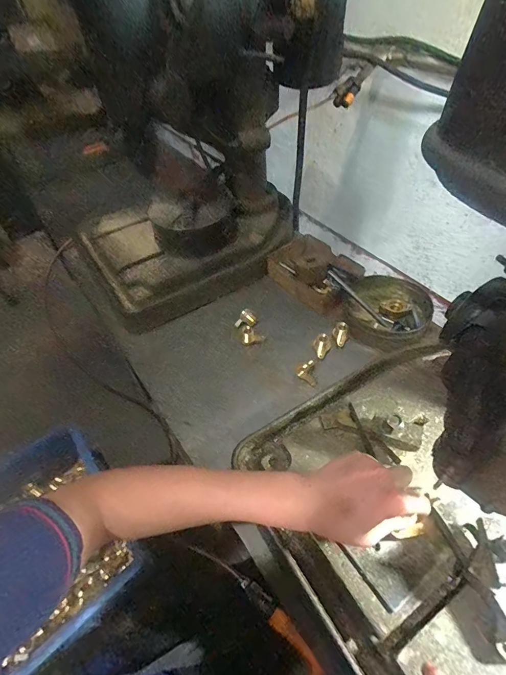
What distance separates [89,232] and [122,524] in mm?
804

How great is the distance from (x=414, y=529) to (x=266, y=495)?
17.4 cm

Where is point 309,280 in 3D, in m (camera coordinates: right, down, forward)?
(0.118, -0.117, 0.743)

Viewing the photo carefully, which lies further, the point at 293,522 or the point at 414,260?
the point at 414,260

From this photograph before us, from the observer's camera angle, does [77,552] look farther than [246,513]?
No

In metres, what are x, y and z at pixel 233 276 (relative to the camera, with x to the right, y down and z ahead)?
(-0.042, -0.130, 0.767)

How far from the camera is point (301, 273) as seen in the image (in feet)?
2.44

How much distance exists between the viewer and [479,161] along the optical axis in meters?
0.13

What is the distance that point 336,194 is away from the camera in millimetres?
1492

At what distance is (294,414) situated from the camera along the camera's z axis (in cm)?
52.0

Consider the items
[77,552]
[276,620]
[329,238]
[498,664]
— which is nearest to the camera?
[77,552]

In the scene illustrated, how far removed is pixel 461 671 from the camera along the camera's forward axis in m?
0.32

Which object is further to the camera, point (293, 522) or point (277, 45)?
point (277, 45)

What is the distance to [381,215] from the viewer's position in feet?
4.45

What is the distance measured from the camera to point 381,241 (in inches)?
56.26

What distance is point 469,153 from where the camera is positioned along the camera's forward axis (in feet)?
0.42

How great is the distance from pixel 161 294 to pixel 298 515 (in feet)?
1.68

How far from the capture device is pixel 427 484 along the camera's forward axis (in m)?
0.41

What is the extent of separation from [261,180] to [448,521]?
752mm

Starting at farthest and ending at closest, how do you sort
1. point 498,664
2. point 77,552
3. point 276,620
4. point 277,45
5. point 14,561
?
point 277,45 → point 276,620 → point 498,664 → point 77,552 → point 14,561

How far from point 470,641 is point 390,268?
1.33 metres

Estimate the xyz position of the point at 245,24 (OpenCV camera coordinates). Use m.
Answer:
(-0.013, -0.523, 0.600)

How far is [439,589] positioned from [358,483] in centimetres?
16.6
